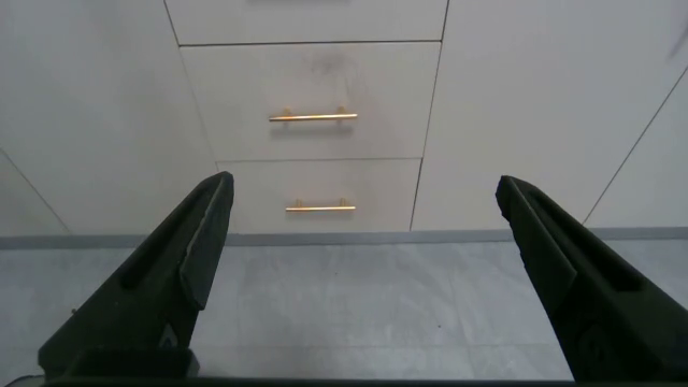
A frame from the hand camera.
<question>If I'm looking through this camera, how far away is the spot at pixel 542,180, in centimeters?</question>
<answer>72</answer>
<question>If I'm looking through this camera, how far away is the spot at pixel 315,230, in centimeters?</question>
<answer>81</answer>
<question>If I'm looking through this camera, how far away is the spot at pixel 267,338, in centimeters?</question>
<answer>73</answer>
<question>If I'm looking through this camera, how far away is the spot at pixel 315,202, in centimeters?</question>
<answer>74</answer>
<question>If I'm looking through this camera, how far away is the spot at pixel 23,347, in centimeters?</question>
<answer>73</answer>
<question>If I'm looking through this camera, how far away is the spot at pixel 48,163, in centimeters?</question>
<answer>64</answer>
